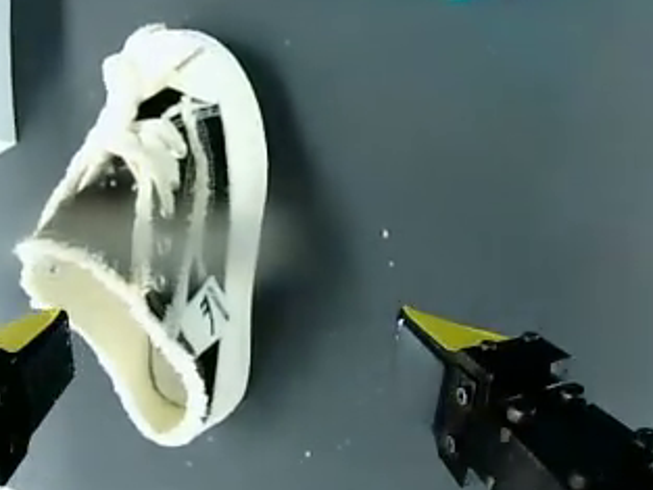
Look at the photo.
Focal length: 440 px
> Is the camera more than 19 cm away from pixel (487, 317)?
yes
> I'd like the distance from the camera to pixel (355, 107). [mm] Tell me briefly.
The distance between the lens and pixel (355, 107) is 253 mm.
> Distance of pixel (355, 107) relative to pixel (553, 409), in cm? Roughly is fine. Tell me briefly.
The real-world distance between pixel (553, 409) and pixel (355, 107) is approximately 22 cm.
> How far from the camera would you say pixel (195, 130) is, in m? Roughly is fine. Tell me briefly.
From where the picture was taken, pixel (195, 130) is about 0.22 m away.
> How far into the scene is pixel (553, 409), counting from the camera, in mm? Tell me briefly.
In this image, the depth of pixel (553, 409) is roughly 73 mm.
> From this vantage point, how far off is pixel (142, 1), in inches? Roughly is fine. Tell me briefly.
From the lens, pixel (142, 1) is about 11 in away.
